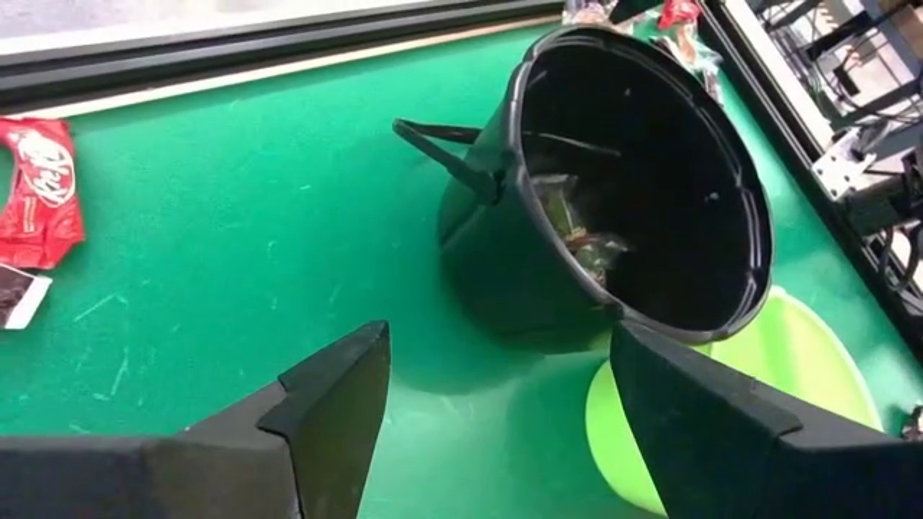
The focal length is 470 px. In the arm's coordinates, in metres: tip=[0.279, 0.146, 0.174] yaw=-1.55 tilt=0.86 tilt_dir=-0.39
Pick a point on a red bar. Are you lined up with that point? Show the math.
Red bar: at (41, 172)
Where the gripper would land if it went straight down: (347, 418)
Gap right in the picture ~ -0.163 m
Gap up in the picture ~ 0.104 m
Picture right, in the arm's axes = (cos(yaw), sin(yaw)) = (cos(-1.55), sin(-1.55)) = (0.021, -1.000)
Picture up, in the arm's axes = (-sin(yaw), cos(yaw)) = (1.000, 0.021)
Move = gap right * picture right + gap up * picture up = -0.163 * (0.021, -1.000) + 0.104 * (1.000, 0.021) = (0.101, 0.165) m
Goal = tip + move = (0.279, 0.146) + (0.101, 0.165) = (0.380, 0.311) m
Distance to move = sqrt(0.101**2 + 0.165**2) = 0.193 m
Lined up (within 0.02 m)? 0.193 >= 0.02, so no
